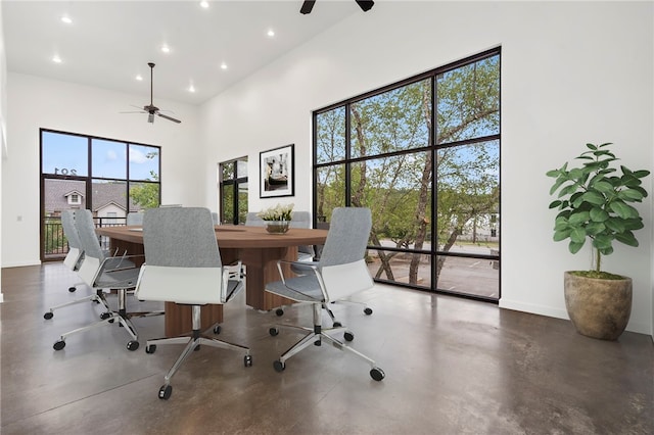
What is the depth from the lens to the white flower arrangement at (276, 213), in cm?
257.2
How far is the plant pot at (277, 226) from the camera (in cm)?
251.7
